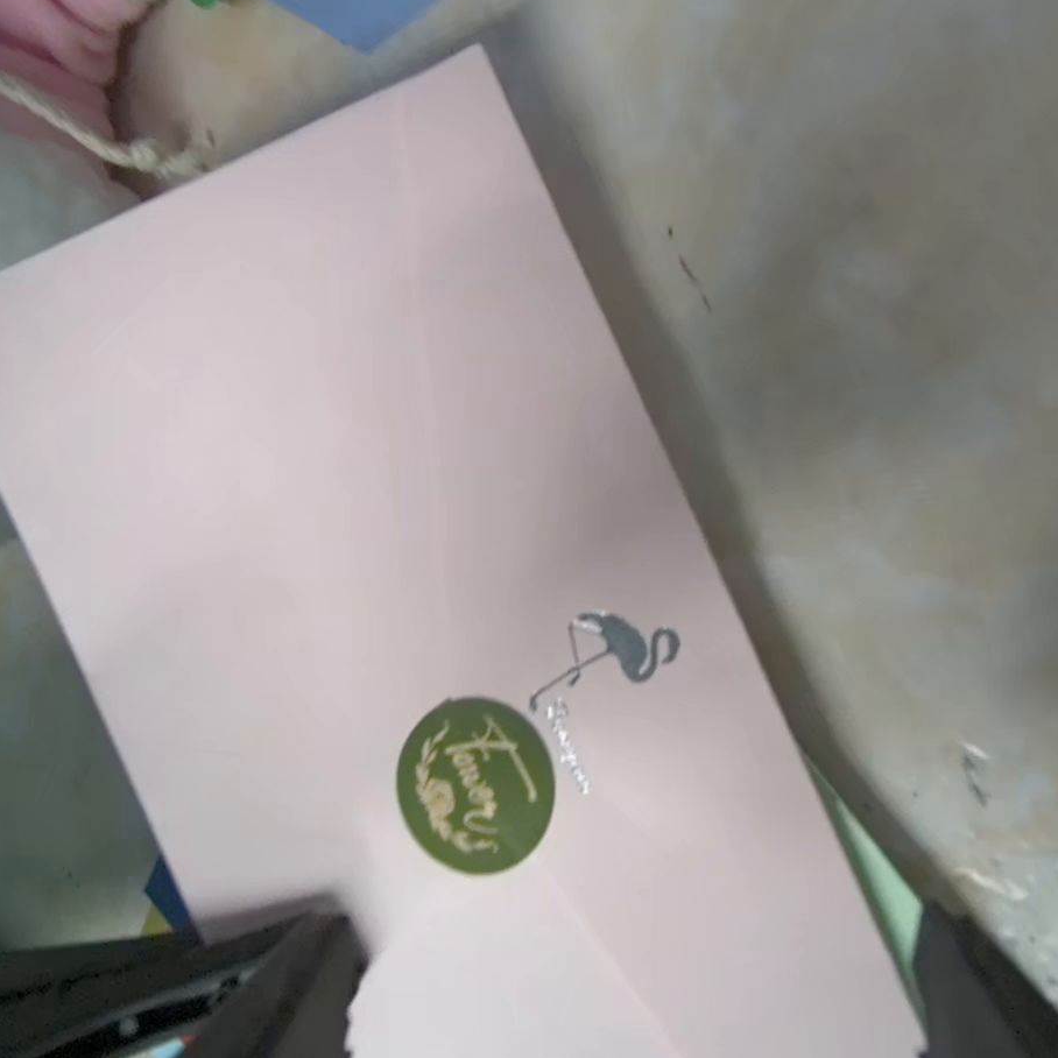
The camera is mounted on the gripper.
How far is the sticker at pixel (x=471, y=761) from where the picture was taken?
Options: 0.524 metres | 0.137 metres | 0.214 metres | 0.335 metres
0.137 metres
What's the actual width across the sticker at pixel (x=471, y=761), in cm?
2.8 centimetres
